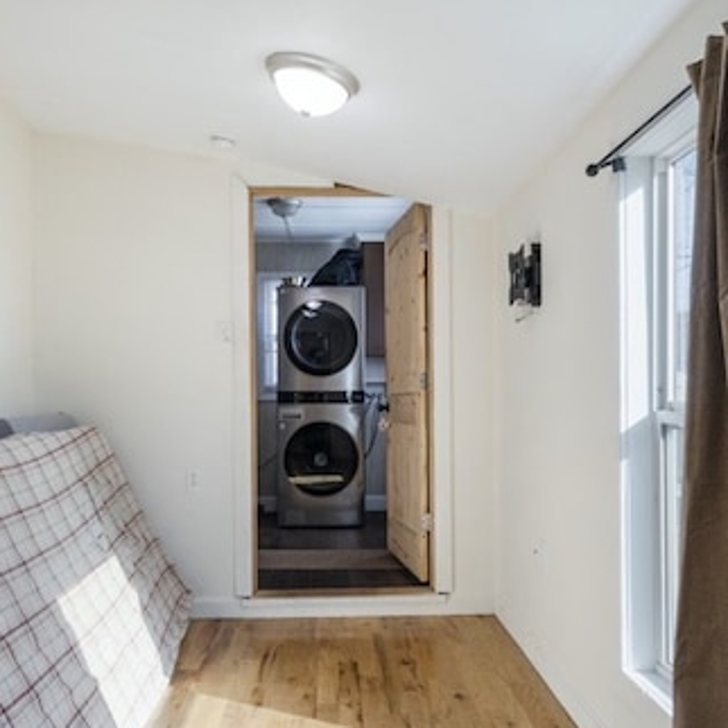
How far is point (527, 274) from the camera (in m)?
2.438
